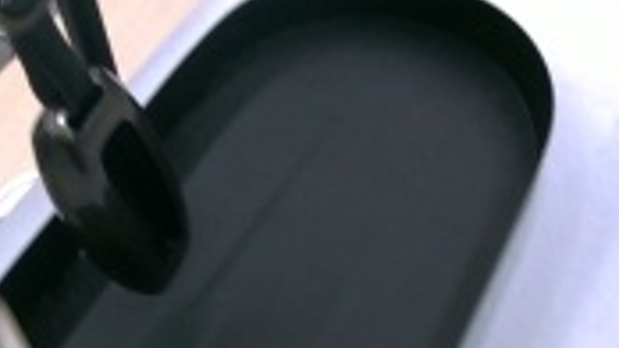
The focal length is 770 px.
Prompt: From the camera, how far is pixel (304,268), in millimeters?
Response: 303 millimeters.

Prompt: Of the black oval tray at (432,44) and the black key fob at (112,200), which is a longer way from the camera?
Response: The black oval tray.

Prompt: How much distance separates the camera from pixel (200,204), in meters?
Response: 0.323 meters.

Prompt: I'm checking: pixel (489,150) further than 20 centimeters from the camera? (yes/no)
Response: Yes.

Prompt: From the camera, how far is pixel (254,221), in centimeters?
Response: 31.7 centimeters.

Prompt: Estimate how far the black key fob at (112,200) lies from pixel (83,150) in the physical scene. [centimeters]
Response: 1.9 centimeters.

